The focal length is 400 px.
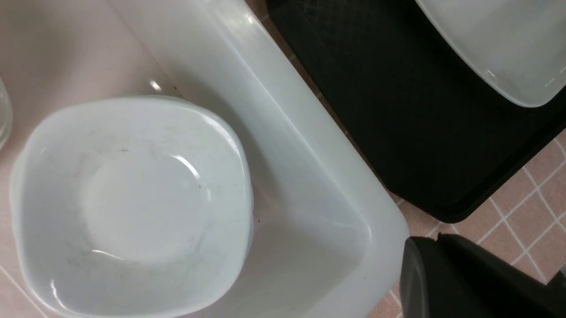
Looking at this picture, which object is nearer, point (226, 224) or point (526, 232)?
point (226, 224)

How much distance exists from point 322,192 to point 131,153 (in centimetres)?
12.2

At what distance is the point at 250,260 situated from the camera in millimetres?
291

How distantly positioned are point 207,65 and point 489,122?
0.924 feet

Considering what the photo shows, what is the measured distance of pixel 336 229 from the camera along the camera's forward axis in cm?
22.4

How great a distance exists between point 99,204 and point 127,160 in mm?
31

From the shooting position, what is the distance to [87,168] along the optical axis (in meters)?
0.239

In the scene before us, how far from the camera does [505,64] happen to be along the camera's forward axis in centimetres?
38.0

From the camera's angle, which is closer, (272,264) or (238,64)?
(238,64)

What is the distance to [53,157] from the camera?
8.79 inches

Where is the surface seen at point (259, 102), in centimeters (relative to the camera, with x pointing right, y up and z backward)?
(-1.2, 3.1, -19.8)

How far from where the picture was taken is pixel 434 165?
1.190 feet

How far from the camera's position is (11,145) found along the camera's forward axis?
281 millimetres

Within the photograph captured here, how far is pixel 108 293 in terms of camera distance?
0.231 m

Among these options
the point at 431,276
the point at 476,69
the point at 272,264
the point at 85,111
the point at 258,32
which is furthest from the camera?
the point at 476,69

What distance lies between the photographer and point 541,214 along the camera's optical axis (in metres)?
0.393

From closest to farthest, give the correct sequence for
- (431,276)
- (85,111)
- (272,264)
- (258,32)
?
1. (431,276)
2. (258,32)
3. (85,111)
4. (272,264)

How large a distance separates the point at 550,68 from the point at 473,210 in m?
0.167

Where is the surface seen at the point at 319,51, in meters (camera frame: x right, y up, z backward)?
(0.028, 0.091, -0.321)

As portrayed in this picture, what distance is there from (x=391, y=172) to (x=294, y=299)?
0.491ft

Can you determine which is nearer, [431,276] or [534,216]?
[431,276]

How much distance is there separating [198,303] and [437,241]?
163 mm

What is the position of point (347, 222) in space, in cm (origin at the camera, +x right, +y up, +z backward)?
(3.3, -3.0, -20.8)
